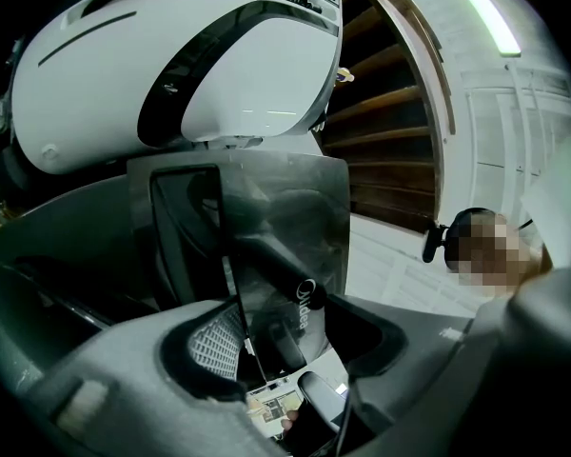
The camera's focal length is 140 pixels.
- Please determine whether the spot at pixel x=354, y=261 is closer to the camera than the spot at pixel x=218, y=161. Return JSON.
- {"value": false}
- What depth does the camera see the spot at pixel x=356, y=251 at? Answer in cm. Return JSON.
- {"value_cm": 227}
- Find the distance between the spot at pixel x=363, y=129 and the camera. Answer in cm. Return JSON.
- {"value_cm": 105}
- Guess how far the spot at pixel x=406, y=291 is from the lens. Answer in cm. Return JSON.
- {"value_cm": 150}
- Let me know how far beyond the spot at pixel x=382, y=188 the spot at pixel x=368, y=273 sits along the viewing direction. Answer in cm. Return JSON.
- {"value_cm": 61}
